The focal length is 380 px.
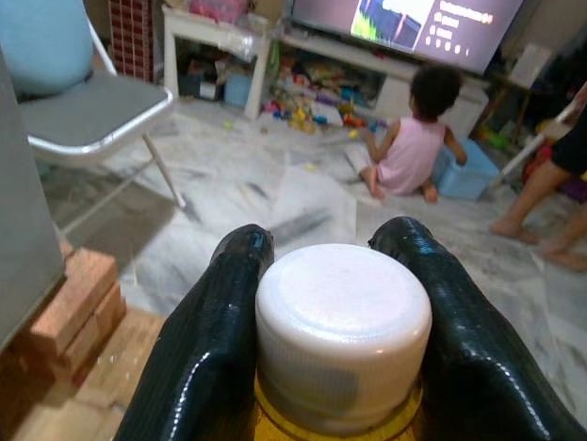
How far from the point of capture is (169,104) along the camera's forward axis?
979mm

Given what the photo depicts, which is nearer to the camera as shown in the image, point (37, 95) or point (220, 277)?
point (220, 277)

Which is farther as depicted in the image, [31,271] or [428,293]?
[31,271]

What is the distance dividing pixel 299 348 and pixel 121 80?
113.3 cm

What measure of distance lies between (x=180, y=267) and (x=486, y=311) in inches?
43.27

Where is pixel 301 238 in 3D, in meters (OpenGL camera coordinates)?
(0.025, -0.062, -1.301)

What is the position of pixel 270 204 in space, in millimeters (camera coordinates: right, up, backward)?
(-84, 58, -1403)

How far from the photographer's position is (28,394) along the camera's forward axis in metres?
0.773

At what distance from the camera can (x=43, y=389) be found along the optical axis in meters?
0.785

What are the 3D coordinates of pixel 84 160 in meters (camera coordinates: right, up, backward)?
(-0.427, 0.122, -0.771)

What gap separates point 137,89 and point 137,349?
657 millimetres

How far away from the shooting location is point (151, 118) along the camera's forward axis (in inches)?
36.14

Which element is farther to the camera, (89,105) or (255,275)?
(89,105)

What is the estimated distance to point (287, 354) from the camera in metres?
0.059

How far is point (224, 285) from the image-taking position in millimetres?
68

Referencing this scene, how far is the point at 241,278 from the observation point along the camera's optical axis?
0.071m

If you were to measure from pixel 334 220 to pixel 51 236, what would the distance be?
94.2cm

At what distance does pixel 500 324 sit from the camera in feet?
0.201

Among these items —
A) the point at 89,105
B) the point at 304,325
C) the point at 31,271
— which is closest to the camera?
the point at 304,325

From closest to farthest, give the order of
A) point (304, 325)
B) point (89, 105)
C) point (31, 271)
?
point (304, 325)
point (31, 271)
point (89, 105)

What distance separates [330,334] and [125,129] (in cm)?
90.4

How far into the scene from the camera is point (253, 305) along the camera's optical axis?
0.068m

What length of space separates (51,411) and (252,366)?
3.014 ft
